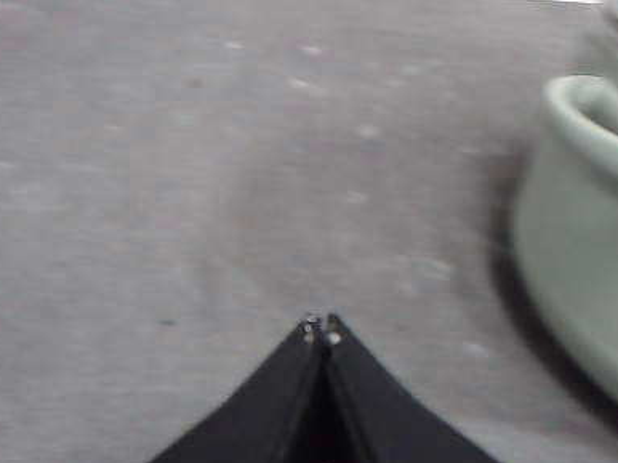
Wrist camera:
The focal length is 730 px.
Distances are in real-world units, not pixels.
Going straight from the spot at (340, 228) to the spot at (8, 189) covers 174 mm.
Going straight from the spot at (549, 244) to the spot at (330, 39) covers 374 mm.
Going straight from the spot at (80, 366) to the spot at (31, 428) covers 32 mm.
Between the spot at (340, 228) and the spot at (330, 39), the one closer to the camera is the spot at (340, 228).
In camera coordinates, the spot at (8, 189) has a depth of 382 mm.
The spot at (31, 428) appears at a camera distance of 263 mm.
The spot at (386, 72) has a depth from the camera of 569 mm.
